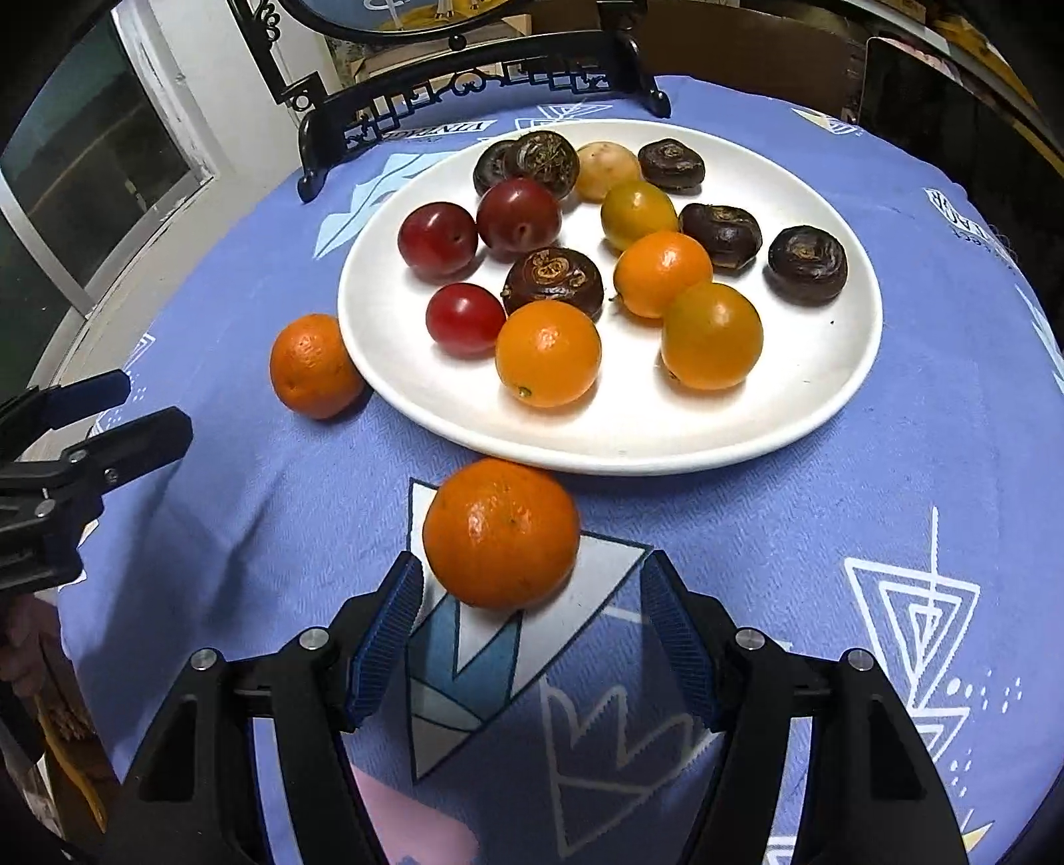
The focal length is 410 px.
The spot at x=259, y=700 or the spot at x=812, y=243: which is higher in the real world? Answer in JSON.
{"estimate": "spot at x=259, y=700"}
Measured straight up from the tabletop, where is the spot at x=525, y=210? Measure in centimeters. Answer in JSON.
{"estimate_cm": 3.6}
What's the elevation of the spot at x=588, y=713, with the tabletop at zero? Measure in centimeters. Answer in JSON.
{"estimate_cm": 0.0}
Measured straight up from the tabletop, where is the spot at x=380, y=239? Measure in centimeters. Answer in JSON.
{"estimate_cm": 2.9}
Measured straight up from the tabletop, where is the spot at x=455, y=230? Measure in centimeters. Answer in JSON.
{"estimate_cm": 3.5}
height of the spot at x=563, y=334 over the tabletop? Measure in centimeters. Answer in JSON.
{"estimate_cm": 3.7}
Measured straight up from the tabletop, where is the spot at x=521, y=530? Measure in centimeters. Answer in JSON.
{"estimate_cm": 3.4}
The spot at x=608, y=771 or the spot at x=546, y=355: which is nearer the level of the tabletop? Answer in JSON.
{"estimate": "spot at x=608, y=771"}
